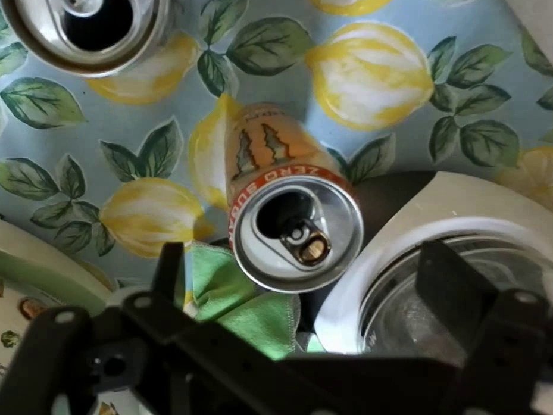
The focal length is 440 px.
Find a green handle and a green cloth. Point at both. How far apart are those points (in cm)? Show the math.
Green handle: at (21, 271), depth: about 27.1 cm
Green cloth: at (259, 314), depth: about 32.9 cm
Difference across the image: about 15.8 cm
Depth difference = 32.9 - 27.1 = 5.8 cm
Straight-line distance = sqrt(difference across the image^2 + depth difference^2) = sqrt(15.8^2 + 5.8^2) = 16.8 cm
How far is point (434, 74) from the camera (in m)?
0.30
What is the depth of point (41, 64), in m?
0.30
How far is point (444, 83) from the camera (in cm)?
30.5
